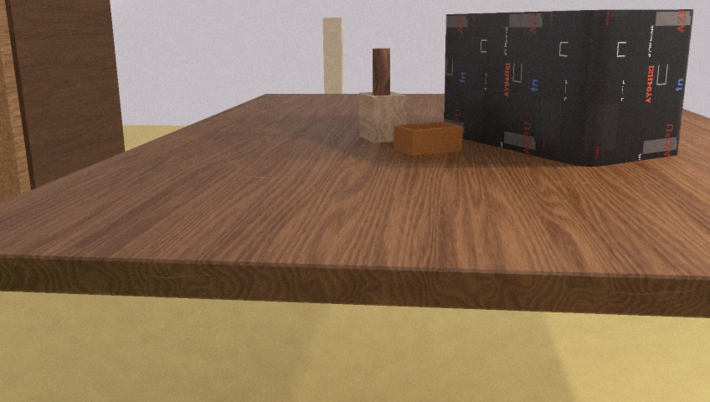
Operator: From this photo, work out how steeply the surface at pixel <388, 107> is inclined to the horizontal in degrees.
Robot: 90
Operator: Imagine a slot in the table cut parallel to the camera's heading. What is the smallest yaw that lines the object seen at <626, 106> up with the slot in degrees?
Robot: 27
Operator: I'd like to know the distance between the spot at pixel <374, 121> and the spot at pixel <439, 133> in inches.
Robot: 4.6
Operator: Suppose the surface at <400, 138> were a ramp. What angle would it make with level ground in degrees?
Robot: 90
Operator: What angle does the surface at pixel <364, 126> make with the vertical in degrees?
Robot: 0
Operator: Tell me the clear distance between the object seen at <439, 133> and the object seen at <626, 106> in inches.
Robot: 2.1
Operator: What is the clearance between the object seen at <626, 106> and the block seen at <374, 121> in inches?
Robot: 3.0
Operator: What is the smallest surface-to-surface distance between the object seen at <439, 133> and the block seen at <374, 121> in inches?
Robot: 2.0
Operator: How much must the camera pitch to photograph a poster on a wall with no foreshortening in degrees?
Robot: 15
